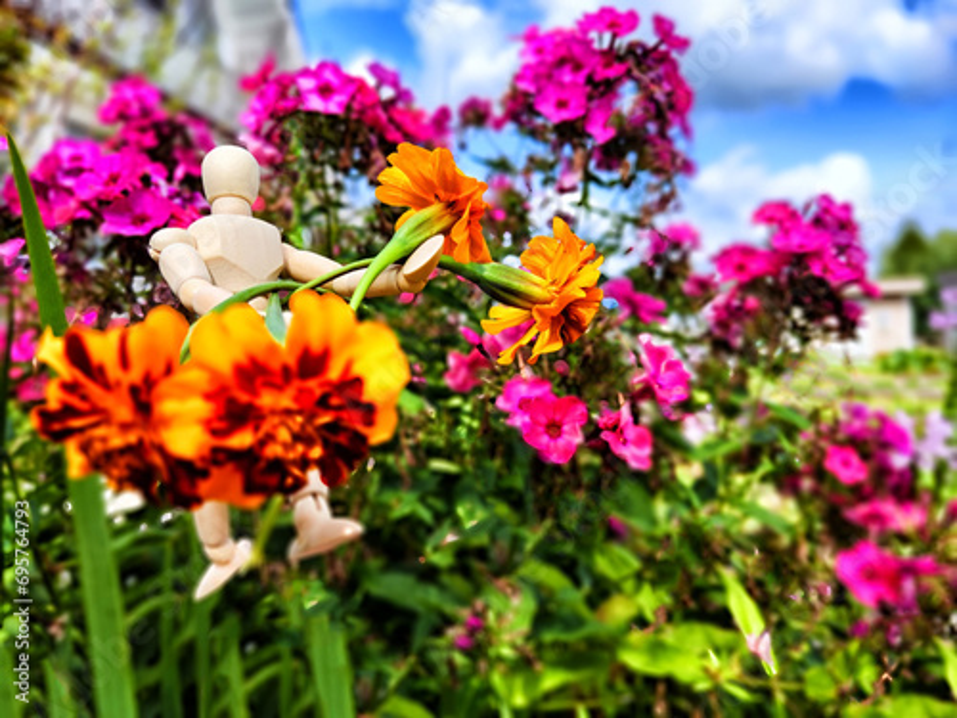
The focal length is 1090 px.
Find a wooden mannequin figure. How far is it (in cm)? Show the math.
Location: (230, 272)
Endpoints: (242, 150), (295, 563)
Apparent size = sqrt((295 - 242)^2 + (563 - 150)^2) = 416 px
True size ≈ 12.1 cm
Distance from the camera = focal length * true size / apparent size = 1090 * 12.1 / 416 = 31.7 cm
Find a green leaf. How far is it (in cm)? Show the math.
Location: (39, 249)
Endpoints: (8, 134), (58, 336)
Apparent size = sqrt((58 - 8)^2 + (336 - 134)^2) = 208 px
True size ≈ 5.9 cm
Distance from the camera = focal length * true size / apparent size = 1090 * 5.9 / 208 = 30.9 cm
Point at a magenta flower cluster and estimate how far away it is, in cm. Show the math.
Location: (339, 100)
Endpoints: (249, 104), (450, 115)
Apparent size = sqrt((450 - 249)^2 + (115 - 104)^2) = 201 px
True size ≈ 10.2 cm
Distance from the camera = focal length * true size / apparent size = 1090 * 10.2 / 201 = 55.3 cm
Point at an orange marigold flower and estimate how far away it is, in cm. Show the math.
Location: (282, 399)
Endpoints: (165, 441), (404, 355)
Apparent size = sqrt((404 - 165)^2 + (441 - 355)^2) = 254 px
True size ≈ 5.4 cm
Distance from the camera = focal length * true size / apparent size = 1090 * 5.4 / 254 = 23.2 cm
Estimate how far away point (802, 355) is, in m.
0.64
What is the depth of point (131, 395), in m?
0.23
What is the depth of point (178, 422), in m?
0.22
